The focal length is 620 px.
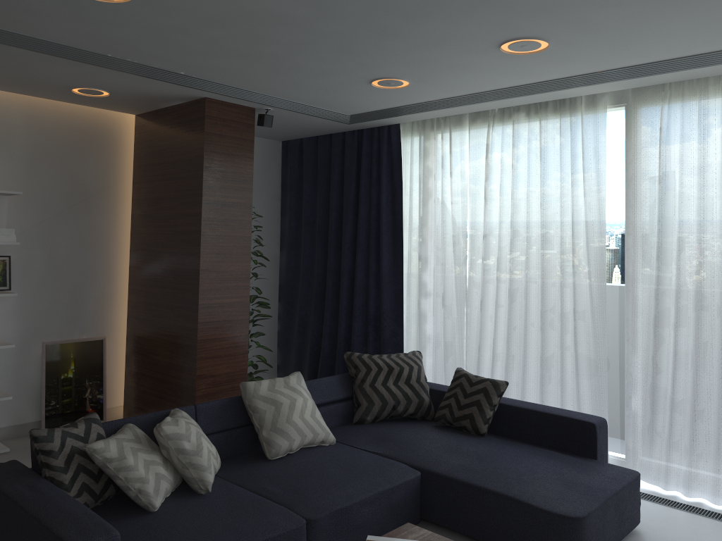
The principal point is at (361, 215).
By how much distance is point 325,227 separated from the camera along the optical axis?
599 centimetres

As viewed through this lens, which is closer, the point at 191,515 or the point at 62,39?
the point at 191,515

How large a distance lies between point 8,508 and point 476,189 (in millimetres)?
3663

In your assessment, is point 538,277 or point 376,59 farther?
point 538,277

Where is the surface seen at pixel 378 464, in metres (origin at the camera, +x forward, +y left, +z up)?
(3.36, -0.10, -1.35)

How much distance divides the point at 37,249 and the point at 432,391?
3.16 metres

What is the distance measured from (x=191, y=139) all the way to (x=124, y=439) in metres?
2.43

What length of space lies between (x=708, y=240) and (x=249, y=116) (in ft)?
10.8

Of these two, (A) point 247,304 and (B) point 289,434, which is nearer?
(B) point 289,434

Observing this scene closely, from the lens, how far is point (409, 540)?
2.40 metres

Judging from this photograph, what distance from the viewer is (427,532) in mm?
2495

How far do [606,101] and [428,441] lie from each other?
2563mm

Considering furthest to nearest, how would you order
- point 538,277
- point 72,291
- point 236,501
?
1. point 72,291
2. point 538,277
3. point 236,501

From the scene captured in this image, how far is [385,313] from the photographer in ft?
17.7

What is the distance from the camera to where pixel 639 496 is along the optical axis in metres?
3.32

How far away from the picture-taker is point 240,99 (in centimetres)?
462

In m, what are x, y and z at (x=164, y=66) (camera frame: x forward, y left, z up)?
(3.79, 1.20, 0.90)

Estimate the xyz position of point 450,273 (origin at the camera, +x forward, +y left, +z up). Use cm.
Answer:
(508, -73, -48)

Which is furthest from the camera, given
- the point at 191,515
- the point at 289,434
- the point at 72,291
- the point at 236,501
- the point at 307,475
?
the point at 72,291

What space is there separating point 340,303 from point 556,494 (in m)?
2.97

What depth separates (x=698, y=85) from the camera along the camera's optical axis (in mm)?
3872

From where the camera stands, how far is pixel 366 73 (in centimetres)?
385

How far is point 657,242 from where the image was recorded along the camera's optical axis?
391 cm
